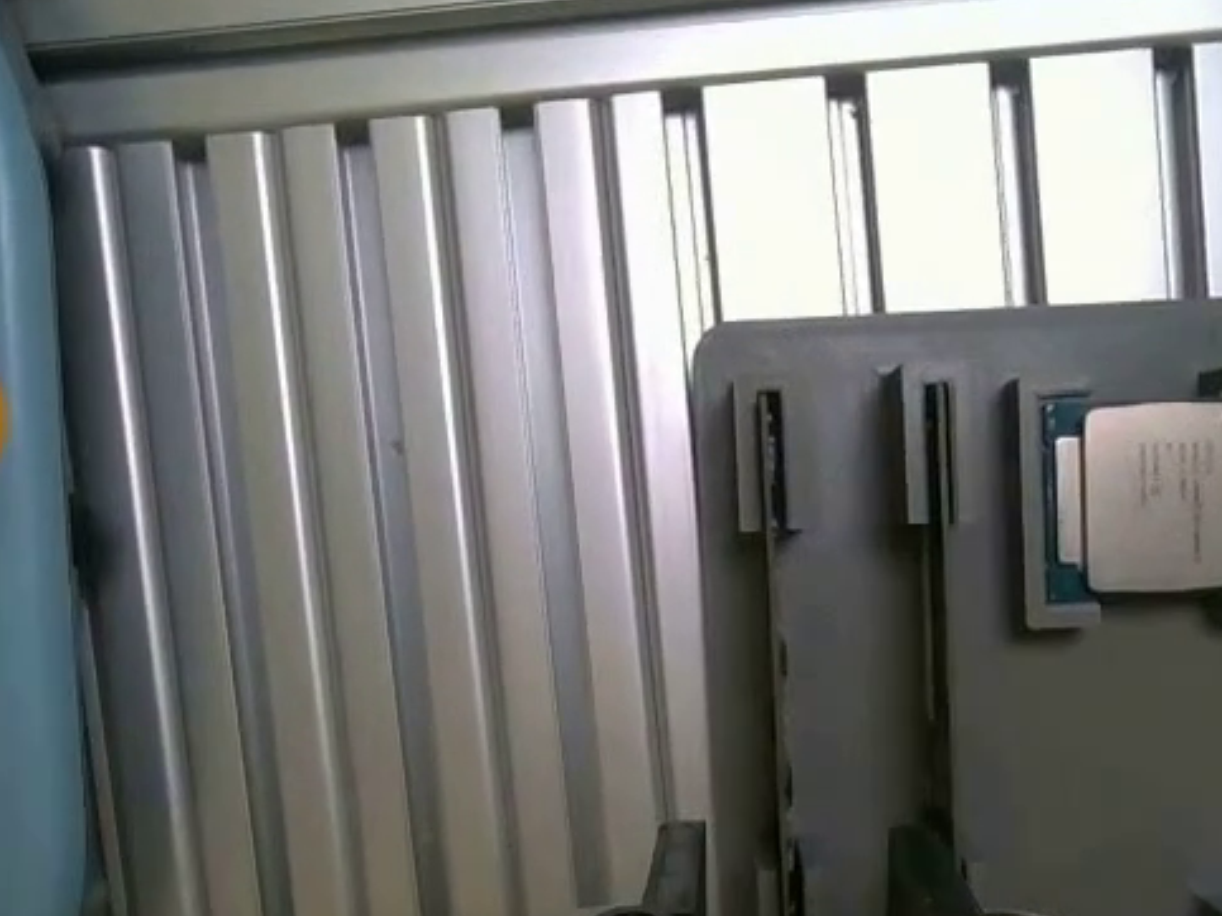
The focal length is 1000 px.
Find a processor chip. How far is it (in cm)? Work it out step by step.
Pixel: (1167, 512)
Opposite edges: (1171, 403), (1171, 590)
Size in pixels = 590 - 403 = 187 px
Physical size: about 4.2 cm
Distance from the camera = focal length * physical size / size in pixels = 1000 * 4.2 / 187 = 22.5 cm
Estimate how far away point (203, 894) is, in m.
0.252
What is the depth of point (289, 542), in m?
0.248
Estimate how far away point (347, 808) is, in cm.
25.1
